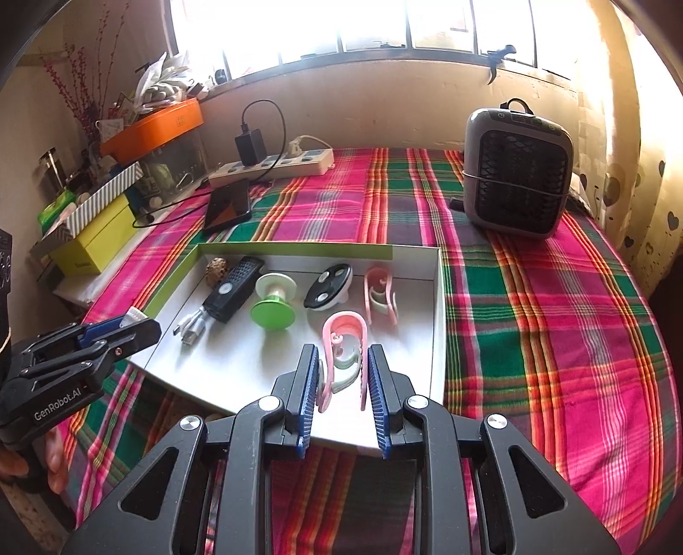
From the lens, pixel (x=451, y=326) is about 182 millimeters away.
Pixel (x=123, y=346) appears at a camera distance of 116 millimeters.
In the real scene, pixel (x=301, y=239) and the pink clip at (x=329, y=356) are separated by 193 millimeters, point to point.
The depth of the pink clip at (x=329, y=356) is 114 millimeters.
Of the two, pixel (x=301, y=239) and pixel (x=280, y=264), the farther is pixel (x=301, y=239).
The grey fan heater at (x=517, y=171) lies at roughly 190 millimeters from the camera.
